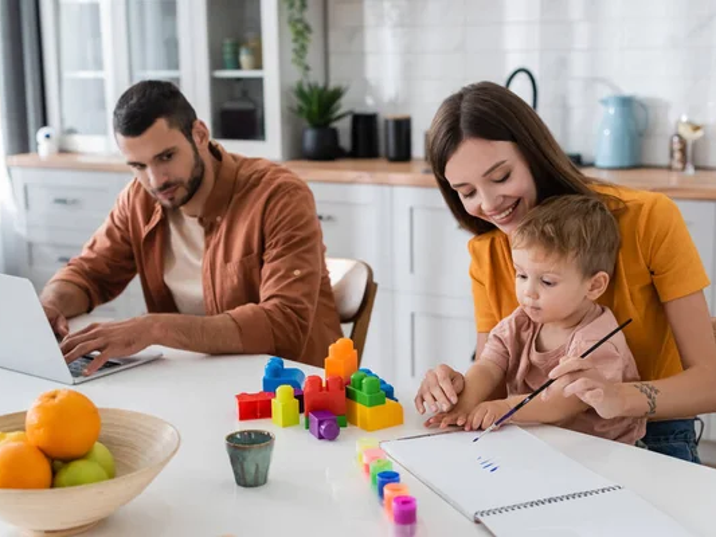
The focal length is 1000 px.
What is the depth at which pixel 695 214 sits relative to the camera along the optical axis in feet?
10.4

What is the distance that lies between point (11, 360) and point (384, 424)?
795 millimetres

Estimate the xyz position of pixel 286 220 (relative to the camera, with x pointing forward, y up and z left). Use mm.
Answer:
(2307, 110, 164)

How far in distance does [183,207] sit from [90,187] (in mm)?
2025

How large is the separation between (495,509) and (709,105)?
2.79m

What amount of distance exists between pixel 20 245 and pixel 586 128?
2546 mm

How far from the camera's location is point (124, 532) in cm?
125

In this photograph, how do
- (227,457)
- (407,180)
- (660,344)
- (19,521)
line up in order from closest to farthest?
(19,521)
(227,457)
(660,344)
(407,180)

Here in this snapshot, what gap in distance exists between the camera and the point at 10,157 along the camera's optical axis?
4.52 meters

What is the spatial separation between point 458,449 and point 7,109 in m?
3.69

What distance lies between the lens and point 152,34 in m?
4.35

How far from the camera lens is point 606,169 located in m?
3.71

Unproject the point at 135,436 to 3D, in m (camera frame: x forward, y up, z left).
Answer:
(1.35, -0.23, 0.30)

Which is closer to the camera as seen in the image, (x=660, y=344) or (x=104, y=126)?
(x=660, y=344)

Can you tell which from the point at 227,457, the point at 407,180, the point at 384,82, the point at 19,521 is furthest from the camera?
the point at 384,82

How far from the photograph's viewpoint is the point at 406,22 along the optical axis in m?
4.19

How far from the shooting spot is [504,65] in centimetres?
402

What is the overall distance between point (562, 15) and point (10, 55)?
2.47 meters

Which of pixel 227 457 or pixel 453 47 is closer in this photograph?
pixel 227 457

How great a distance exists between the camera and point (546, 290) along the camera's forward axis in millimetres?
1662

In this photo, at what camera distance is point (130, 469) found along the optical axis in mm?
1320

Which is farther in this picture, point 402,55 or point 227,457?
point 402,55

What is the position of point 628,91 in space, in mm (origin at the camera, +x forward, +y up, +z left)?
(3804, 668, -1021)
